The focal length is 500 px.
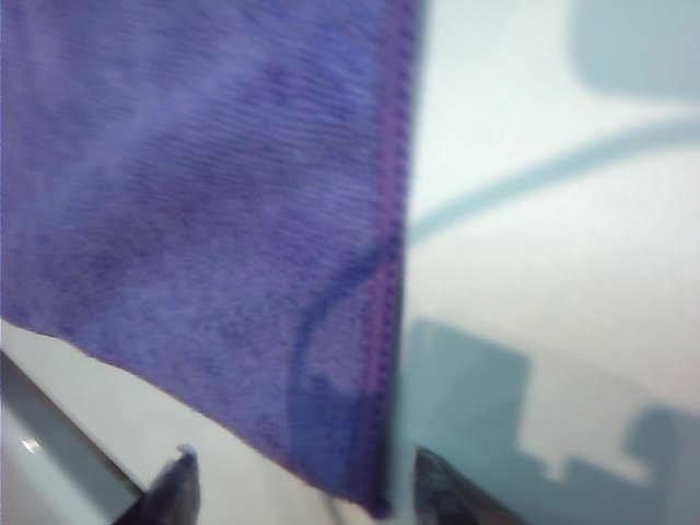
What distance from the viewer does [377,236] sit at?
9.6cm

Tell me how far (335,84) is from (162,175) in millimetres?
56

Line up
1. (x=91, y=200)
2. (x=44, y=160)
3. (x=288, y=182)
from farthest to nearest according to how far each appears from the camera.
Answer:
1. (x=44, y=160)
2. (x=91, y=200)
3. (x=288, y=182)

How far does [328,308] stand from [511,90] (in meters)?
0.056

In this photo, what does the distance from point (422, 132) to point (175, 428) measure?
0.432ft

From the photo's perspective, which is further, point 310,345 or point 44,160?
point 44,160

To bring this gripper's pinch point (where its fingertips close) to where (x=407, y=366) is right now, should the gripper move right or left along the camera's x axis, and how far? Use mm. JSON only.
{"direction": "right", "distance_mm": 19}

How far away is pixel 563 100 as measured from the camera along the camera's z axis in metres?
0.071

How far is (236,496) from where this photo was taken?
0.151 meters

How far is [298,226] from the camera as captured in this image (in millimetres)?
108

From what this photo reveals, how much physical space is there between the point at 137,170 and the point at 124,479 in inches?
5.43

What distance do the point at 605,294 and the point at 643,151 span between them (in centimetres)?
2.1

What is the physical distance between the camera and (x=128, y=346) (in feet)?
0.528

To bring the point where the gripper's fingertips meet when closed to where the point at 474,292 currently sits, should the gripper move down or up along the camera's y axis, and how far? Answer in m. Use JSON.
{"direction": "up", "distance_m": 0.032}

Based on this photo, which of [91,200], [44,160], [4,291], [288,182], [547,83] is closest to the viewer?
[547,83]

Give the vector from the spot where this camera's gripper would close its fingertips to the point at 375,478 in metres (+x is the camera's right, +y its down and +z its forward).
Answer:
(0.013, 0.011, 0.014)

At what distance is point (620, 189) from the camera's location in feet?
0.227

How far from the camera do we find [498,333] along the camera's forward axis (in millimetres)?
85

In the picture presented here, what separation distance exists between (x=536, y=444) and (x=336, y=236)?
0.174 feet

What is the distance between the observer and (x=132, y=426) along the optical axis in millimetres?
186

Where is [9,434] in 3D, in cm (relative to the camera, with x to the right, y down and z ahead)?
(-22.7, 11.4, 32.5)

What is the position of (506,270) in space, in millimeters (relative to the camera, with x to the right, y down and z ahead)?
(25, 2, 82)

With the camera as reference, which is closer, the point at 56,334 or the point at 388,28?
the point at 388,28

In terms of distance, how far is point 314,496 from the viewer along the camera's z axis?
0.416 ft

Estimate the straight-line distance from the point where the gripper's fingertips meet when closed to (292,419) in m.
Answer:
0.028

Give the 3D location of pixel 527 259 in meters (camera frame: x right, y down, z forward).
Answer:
(0.027, 0.000, 0.079)

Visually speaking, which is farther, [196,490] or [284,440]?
[284,440]
